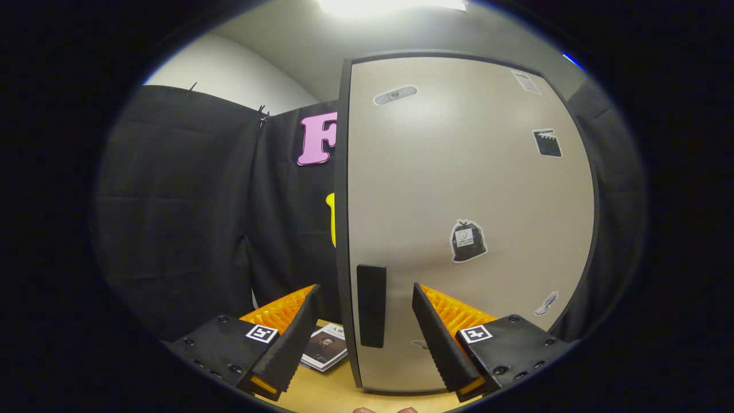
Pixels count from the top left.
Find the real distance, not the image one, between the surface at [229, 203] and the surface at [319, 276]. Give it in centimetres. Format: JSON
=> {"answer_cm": 62.9}
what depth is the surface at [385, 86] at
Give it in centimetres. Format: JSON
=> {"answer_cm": 21.7}
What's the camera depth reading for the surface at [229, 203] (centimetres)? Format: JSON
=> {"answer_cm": 75.5}
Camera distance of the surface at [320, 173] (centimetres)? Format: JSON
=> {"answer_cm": 81.3}
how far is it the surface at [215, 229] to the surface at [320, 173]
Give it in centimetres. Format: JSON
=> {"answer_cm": 67.8}
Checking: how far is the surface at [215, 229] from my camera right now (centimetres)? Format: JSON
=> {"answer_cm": 72.8}
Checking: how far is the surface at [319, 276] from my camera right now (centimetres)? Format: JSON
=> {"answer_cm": 78.6}
